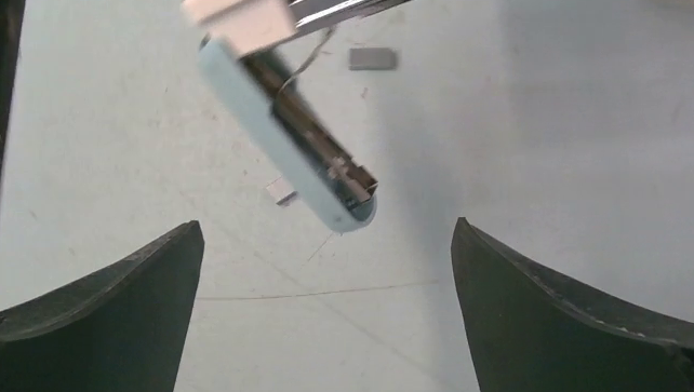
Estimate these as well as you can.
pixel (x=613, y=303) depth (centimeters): 8.9
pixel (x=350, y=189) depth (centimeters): 20.4
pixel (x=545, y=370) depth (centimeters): 8.9
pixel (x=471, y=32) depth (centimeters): 29.8
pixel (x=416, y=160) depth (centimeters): 28.4
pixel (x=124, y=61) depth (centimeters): 30.9
